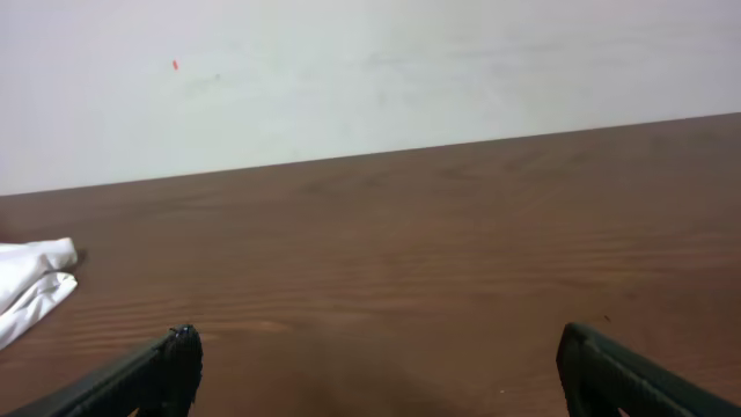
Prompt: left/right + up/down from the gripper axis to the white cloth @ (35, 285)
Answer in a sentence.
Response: It's 317 mm to the left and 145 mm down.

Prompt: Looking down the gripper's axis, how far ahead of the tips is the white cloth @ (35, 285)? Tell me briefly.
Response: Roughly 210 mm.

